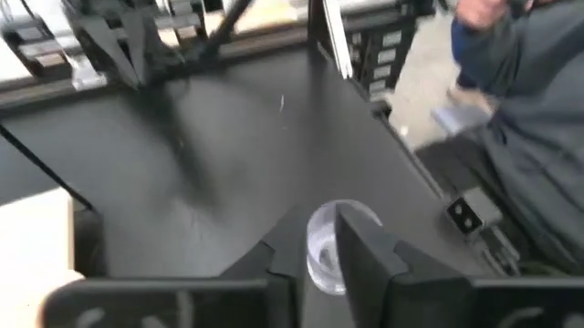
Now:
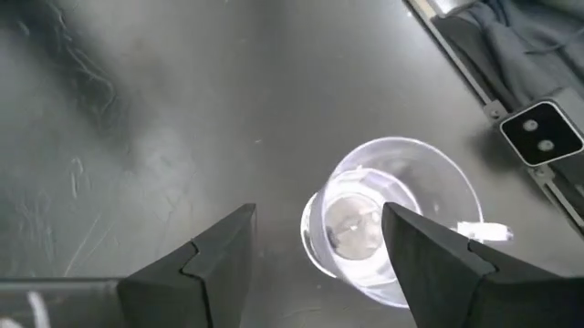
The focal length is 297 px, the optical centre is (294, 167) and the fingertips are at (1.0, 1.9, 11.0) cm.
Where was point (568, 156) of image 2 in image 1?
[481, 230]
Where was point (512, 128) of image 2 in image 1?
[451, 211]
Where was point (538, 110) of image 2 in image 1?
[460, 201]
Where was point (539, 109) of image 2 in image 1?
[461, 201]
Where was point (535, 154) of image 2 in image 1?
[464, 228]
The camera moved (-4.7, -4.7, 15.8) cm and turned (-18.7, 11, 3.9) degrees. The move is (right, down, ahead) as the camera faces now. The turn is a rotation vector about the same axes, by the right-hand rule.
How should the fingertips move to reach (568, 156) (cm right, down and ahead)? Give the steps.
Same point in image 1: (481, 230)
Lens distortion: small
Corrected for the turn = (481, 230) rotated by (18.7, -11, -3.9) degrees = (408, 121)
Disparity in x = 408 − 568 = -160 px
Pixels from centre = 408 − 294 = 114 px
Depth = (focal length × move right − pixels from centre × move ahead) ÷ disparity = (297 × (-4.7) − 114 × 15.8) ÷ (-160) = (-1395.9 − 1801.2) ÷ (-160) = -3197.1 ÷ (-160) = 20.0 cm
Right of the camera ≈ 18.8 cm
Down from the camera ≈ -0.8 cm
Offset = (right, down, depth) − fingertips = (18.8, -0.8, 20.0) − (1.0, 1.9, 11.0) = (17.8, -2.7, 9.0) cm
Between the fingers? no
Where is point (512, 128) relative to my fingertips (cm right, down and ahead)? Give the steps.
Same point in image 1: (451, 211)
Lens distortion: small
Corrected for the turn = (451, 211) rotated by (18.7, -11, -3.9) degrees = (384, 105)
Disparity in x = 384 − 512 = -128 px
Pixels from centre = 384 − 294 = 90 px
Depth = (focal length × move right − pixels from centre × move ahead) ÷ disparity = (297 × (-4.7) − 90 × 15.8) ÷ (-128) = (-1395.9 − 1422) ÷ (-128) = -2817.9 ÷ (-128) = 22.0 cm
Right of the camera ≈ 16.4 cm
Down from the camera ≈ -3.0 cm
Offset = (right, down, depth) − fingertips = (16.4, -3.0, 22.0) − (1.0, 1.9, 11.0) = (15.4, -4.9, 11.0) cm
Between the fingers? no
